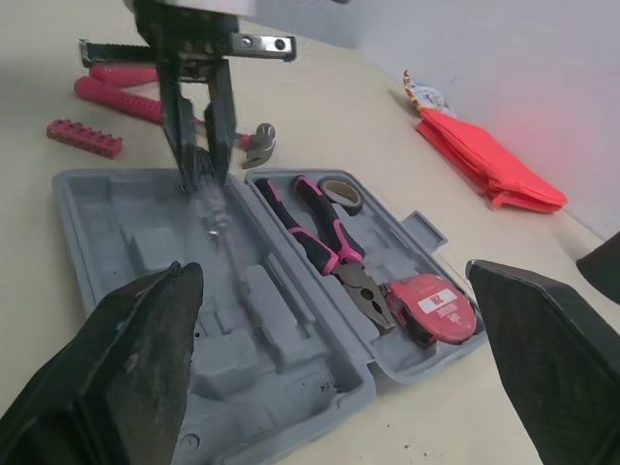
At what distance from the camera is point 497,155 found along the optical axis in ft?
2.040

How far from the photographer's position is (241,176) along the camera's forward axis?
328 millimetres

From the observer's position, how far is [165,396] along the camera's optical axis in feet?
0.231

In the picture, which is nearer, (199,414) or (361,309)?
(199,414)

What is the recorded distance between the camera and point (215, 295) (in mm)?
206

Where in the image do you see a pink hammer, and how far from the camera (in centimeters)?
(121, 99), 33.1 centimeters

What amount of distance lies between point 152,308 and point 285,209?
0.718ft

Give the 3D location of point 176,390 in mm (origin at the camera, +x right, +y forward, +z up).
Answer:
(-27, 77, -32)

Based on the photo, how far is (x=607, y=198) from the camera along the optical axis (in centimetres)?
60.0

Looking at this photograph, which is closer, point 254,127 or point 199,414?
point 199,414

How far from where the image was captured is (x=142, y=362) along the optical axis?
0.203 feet

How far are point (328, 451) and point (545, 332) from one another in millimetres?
141

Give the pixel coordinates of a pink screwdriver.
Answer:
(121,74)

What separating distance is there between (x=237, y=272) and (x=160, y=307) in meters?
0.155

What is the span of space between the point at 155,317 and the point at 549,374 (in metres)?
0.071

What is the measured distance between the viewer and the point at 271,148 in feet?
1.202

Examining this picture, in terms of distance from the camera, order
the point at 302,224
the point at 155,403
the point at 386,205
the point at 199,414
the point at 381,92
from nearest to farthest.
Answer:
the point at 155,403 < the point at 199,414 < the point at 302,224 < the point at 386,205 < the point at 381,92

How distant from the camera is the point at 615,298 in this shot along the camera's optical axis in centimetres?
45.2

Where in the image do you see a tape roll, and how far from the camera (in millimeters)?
(339, 193), 347 millimeters

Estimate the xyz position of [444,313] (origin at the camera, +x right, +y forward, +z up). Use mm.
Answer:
(90, 259, -55)
